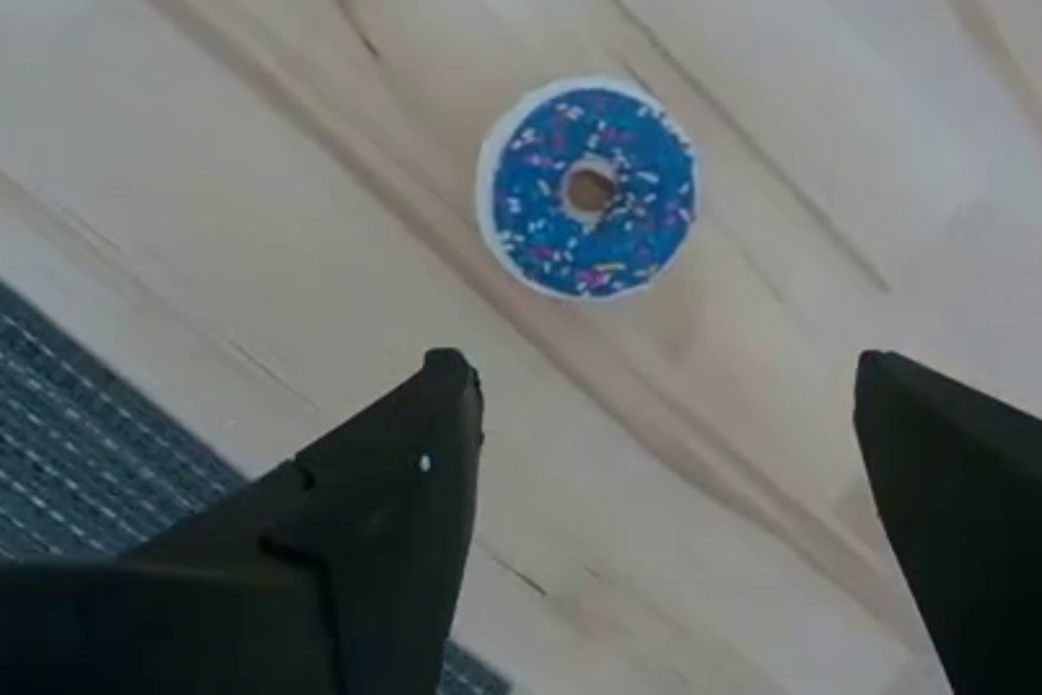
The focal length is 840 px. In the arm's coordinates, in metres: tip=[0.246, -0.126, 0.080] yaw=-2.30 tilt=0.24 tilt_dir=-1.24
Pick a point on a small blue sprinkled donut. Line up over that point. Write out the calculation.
Small blue sprinkled donut: at (589, 190)
Where the gripper would land: (600, 271)
Gap right in the image ≈ -0.003 m
Gap up in the image ≈ 0.018 m
Image right, in the arm's axes = (cos(yaw), sin(yaw)) = (cos(-2.30), sin(-2.30)) = (-0.666, -0.746)
Image up, in the arm's axes = (-sin(yaw), cos(yaw)) = (0.746, -0.666)
Move = gap right * image right + gap up * image up = -0.003 * (-0.666, -0.746) + 0.018 * (0.746, -0.666) = (0.015, -0.010) m
Goal = tip + move = (0.246, -0.126) + (0.015, -0.010) = (0.261, -0.136) m
Length of the move = sqrt(0.015^2 + (-0.010)^2) = 0.018 m
Lined up to begin with (within 0.02 m)? 0.018 < 0.02, so yes
